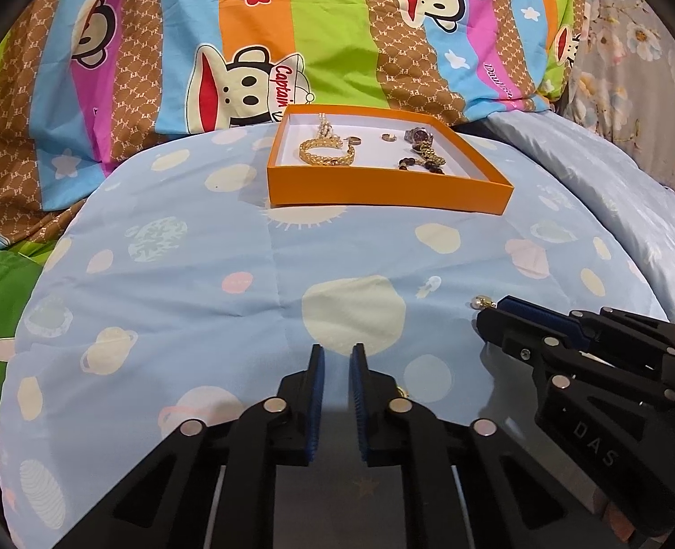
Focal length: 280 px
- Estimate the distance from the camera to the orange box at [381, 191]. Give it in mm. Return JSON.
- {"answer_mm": 199}
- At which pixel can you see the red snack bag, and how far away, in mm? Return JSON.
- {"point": null, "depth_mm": null}
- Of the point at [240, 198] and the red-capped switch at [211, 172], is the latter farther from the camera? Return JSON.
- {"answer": null}
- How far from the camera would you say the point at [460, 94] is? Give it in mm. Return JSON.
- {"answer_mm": 399}
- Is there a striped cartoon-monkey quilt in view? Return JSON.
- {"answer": true}
